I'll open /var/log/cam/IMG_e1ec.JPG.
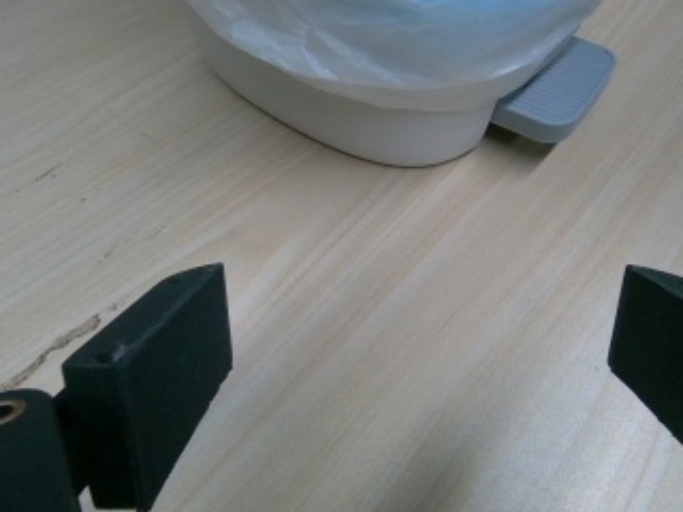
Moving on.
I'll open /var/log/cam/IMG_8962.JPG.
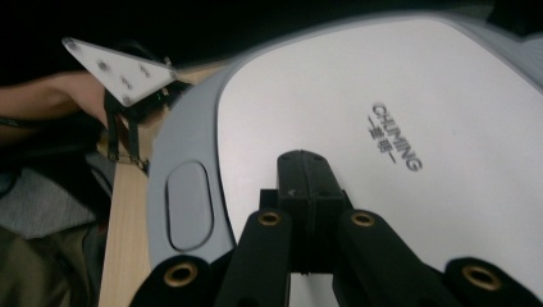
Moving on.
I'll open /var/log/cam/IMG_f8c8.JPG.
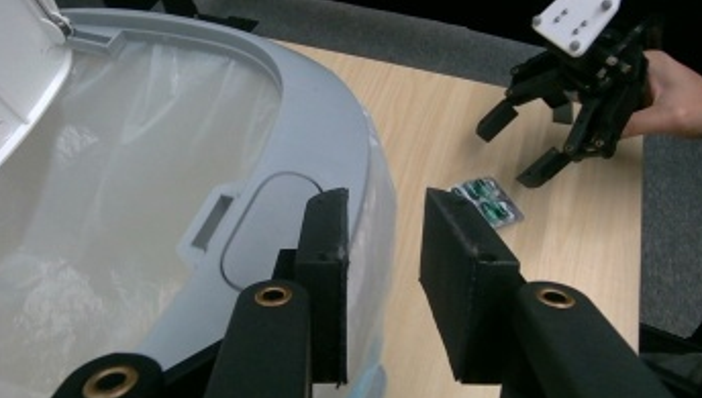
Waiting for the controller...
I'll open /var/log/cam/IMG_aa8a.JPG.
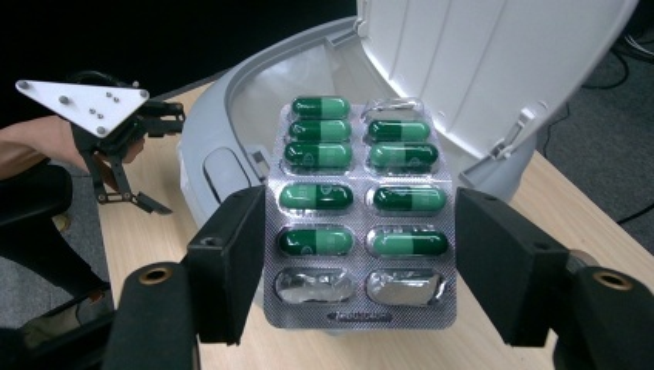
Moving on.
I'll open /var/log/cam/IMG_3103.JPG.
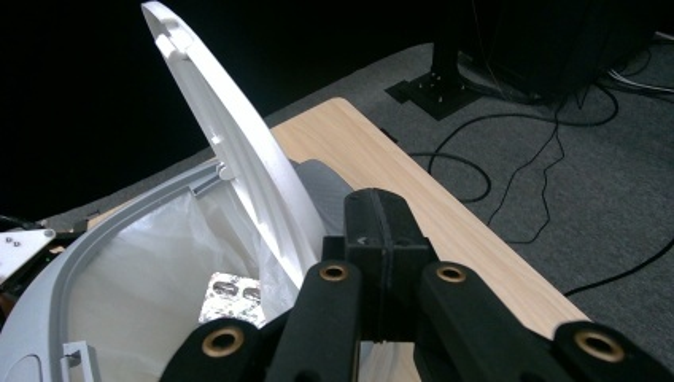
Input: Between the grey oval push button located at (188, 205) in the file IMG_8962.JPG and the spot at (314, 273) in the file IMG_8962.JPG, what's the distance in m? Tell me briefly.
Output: Around 0.065 m, point to point.
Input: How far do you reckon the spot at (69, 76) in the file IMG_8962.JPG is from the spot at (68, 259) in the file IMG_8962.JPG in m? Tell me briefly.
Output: roughly 0.302 m
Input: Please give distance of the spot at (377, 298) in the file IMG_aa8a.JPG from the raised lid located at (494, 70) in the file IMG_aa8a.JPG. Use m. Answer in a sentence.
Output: The distance is about 0.151 m.
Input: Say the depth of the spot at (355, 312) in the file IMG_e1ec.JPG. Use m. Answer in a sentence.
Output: The depth is 0.178 m.
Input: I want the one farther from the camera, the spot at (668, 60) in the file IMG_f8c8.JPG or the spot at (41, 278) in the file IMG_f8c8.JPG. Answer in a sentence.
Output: I think the spot at (668, 60) in the file IMG_f8c8.JPG.
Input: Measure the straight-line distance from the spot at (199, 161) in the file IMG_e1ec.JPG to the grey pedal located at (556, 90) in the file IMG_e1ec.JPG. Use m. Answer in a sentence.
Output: It's about 0.165 m.
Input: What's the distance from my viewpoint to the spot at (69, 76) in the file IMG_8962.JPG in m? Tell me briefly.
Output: 0.363 m, roughly.
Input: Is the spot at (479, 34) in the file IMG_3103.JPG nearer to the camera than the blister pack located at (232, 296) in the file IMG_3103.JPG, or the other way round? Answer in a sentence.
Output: It's the blister pack located at (232, 296) in the file IMG_3103.JPG.
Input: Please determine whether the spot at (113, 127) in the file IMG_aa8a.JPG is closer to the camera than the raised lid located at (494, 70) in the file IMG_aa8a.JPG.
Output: no
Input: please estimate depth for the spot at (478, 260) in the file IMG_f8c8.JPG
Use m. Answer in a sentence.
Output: It's about 0.075 m away.
